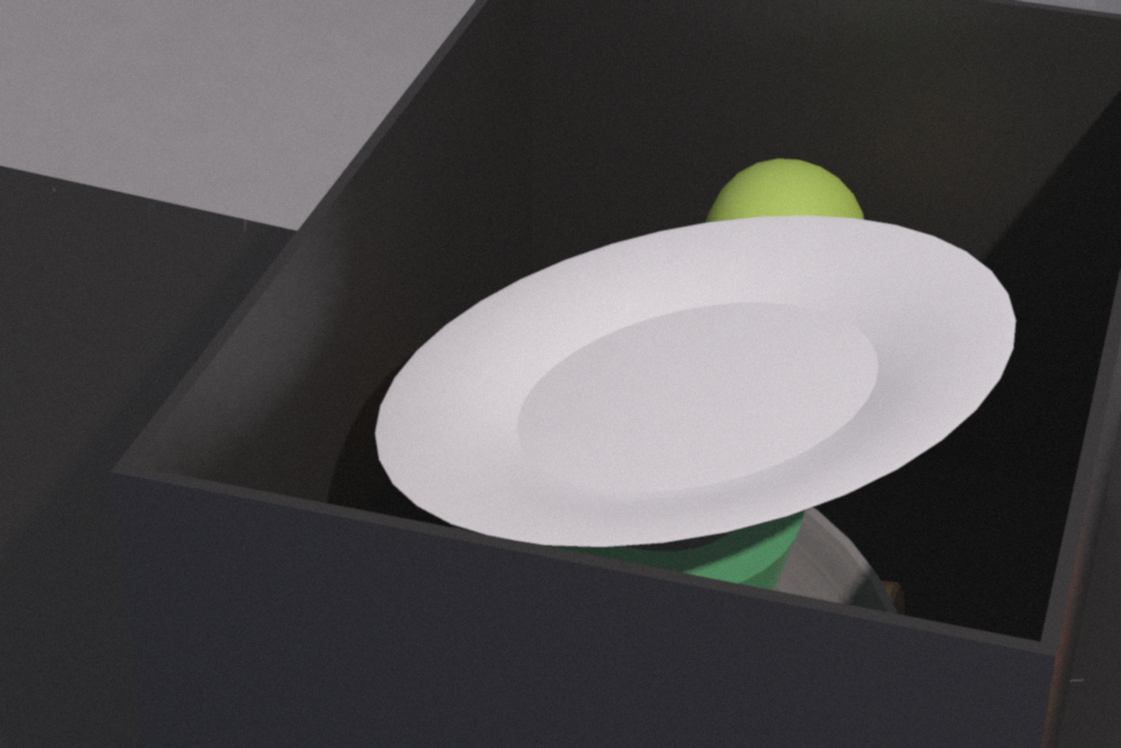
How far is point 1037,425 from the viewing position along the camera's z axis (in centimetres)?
102.0

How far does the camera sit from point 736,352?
2.648 ft

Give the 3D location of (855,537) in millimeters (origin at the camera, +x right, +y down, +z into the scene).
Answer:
(122, 67, 1001)

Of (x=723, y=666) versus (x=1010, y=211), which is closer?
(x=723, y=666)

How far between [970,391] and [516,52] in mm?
308

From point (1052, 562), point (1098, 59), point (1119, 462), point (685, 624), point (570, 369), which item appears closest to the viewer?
point (685, 624)

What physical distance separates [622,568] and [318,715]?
0.116 m

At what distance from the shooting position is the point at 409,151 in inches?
33.91

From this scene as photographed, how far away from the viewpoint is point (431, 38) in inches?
128.91

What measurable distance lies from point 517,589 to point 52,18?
9.204 ft

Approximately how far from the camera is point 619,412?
2.587 ft

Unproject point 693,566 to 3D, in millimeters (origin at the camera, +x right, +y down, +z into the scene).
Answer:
(43, 62, 780)

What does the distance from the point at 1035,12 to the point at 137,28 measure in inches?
98.85

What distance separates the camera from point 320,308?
0.799 meters

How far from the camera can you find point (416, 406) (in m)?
0.804

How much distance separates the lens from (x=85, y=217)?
3.994 ft

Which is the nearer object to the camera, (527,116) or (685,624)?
(685,624)
